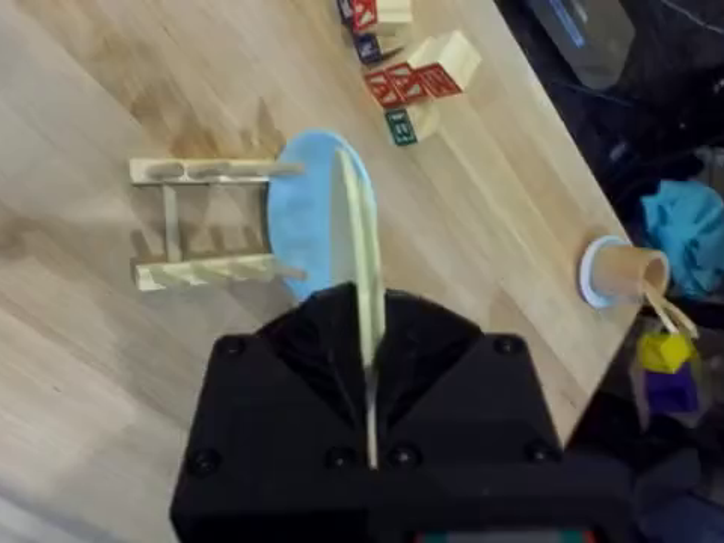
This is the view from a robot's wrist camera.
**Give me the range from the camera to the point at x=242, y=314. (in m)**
It's roughly 0.403 metres from the lens.

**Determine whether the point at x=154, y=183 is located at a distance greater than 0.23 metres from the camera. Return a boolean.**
true

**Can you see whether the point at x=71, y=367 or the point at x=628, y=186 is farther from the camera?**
My answer is the point at x=628, y=186.

